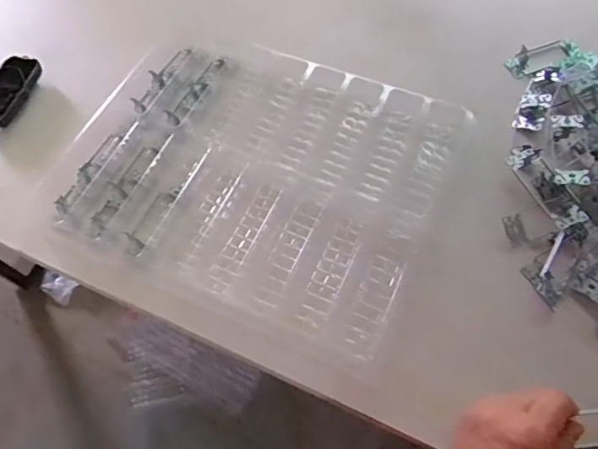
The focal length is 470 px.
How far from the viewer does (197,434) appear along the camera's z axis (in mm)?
1081

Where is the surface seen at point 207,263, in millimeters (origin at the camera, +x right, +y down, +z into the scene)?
(-100, 43, 518)

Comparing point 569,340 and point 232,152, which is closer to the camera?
point 569,340

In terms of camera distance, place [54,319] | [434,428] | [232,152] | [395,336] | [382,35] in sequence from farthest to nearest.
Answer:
[54,319], [382,35], [232,152], [395,336], [434,428]

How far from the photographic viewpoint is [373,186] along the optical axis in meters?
0.55

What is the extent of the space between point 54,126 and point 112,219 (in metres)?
0.17

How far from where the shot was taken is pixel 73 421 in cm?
114.8

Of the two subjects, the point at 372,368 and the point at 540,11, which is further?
the point at 540,11

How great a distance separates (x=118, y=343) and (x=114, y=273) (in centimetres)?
74.7

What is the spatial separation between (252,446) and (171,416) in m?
0.20

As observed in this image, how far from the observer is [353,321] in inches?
19.05

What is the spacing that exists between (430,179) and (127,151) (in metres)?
0.37

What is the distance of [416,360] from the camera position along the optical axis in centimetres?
46.1

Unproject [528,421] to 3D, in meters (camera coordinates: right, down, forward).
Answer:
(0.180, 0.155, 0.373)

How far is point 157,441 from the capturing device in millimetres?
1094

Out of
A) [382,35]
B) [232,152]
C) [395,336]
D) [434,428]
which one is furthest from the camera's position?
[382,35]

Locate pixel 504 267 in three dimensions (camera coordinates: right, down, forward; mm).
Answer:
(213, 45, 492)

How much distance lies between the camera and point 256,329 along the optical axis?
0.48m

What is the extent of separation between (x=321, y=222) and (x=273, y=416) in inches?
27.11

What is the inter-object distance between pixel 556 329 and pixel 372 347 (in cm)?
18.0

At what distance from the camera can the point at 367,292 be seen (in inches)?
19.49

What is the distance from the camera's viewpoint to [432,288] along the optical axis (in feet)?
1.61

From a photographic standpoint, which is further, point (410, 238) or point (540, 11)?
point (540, 11)
